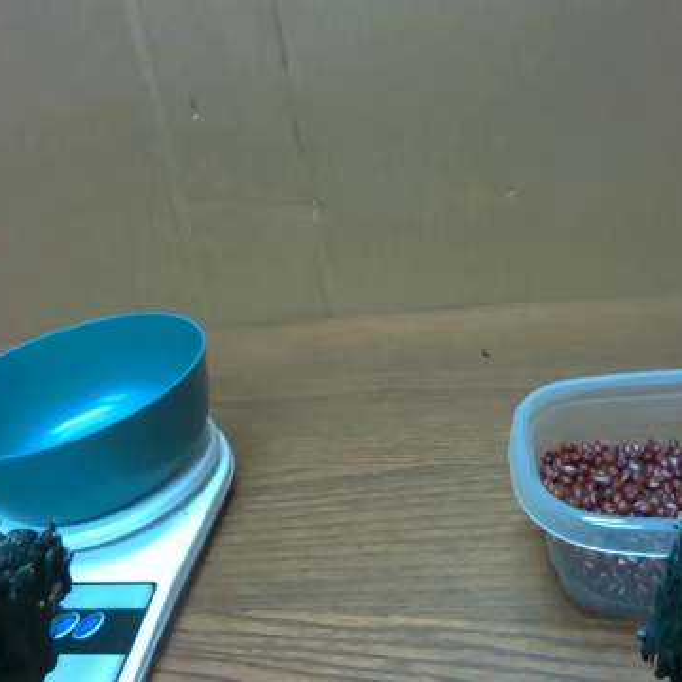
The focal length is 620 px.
### To spot the white scale at (139, 548) near the end of an edge-to-edge sweep of the photo, should the sweep begin at the left or right edge?
right

### To centre the teal-blue bowl at (84, 387) by extending the frame, which side should I extend, right or left?
left

